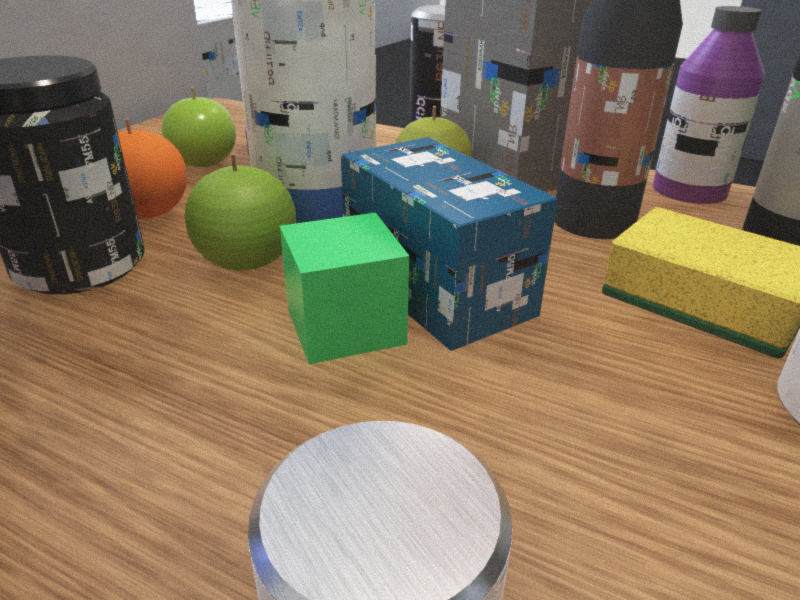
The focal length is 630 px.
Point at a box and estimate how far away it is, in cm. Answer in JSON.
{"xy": [456, 235], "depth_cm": 29.7}
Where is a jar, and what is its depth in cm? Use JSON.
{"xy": [62, 179], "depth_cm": 33.8}
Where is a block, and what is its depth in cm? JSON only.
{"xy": [345, 286], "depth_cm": 30.5}
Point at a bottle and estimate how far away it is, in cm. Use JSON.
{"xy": [711, 110], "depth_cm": 46.3}
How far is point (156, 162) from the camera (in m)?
0.43
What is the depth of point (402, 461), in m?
0.22
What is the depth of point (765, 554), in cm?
23.0
